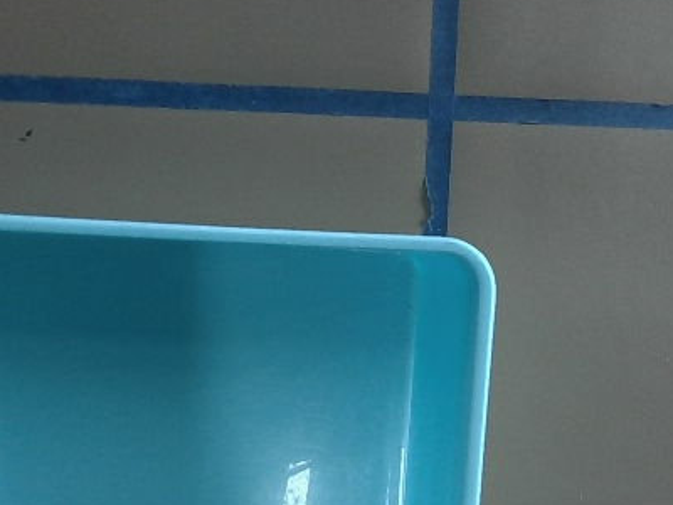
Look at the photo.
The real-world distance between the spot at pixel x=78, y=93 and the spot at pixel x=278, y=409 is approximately 14.7 centimetres.
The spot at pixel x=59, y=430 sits 32.0 centimetres from the camera.
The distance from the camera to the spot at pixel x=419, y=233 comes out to 31.8 centimetres.
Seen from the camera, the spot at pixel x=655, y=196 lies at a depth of 31.7 centimetres.
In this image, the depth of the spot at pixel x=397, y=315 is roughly 31.8 centimetres.
